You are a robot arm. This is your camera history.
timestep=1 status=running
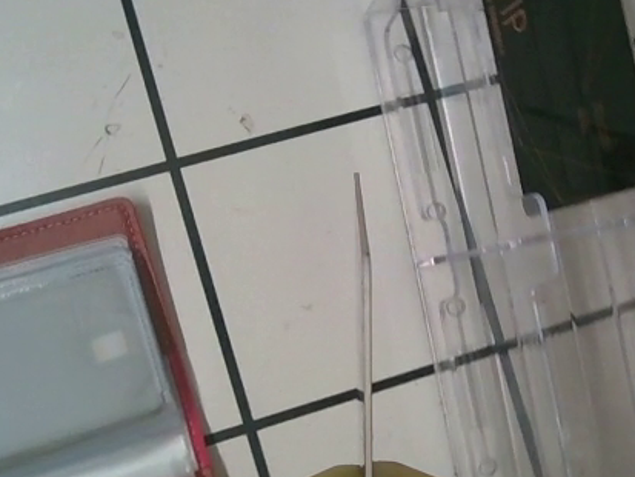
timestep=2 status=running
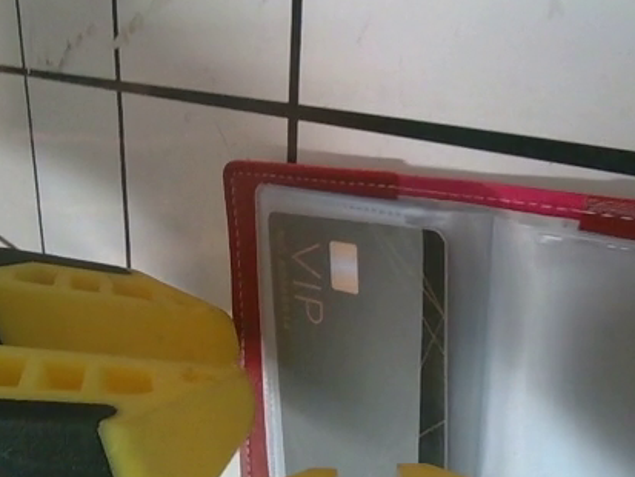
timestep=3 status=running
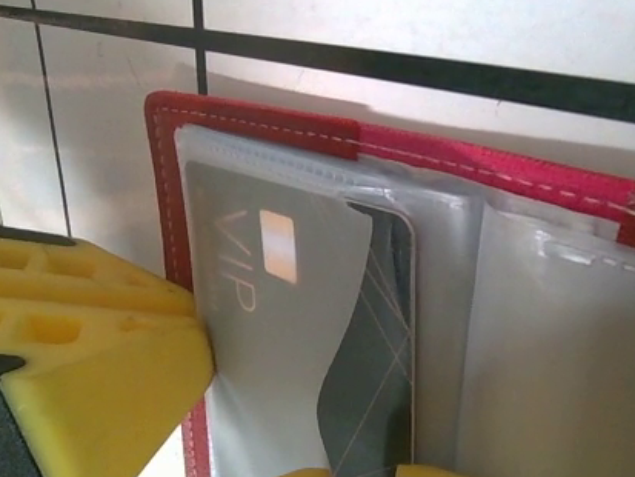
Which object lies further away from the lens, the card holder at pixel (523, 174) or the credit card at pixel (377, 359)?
the credit card

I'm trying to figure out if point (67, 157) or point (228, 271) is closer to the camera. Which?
point (228, 271)

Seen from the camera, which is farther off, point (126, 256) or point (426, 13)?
point (126, 256)

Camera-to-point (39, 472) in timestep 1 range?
about 21.0 cm

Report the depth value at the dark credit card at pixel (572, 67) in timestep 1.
about 18.0 cm

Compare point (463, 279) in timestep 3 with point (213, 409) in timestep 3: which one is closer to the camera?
point (463, 279) in timestep 3

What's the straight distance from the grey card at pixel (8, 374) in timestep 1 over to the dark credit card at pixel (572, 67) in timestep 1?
about 21.0 cm

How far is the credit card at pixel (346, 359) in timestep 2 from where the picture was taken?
about 14.7 cm

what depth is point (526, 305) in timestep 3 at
about 7.1 cm

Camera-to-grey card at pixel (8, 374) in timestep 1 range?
about 21.3 cm

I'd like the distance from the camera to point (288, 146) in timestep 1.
about 23.0 cm

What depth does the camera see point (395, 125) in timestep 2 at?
about 13.2 cm

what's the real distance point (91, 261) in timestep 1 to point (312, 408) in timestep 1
about 9.4 cm

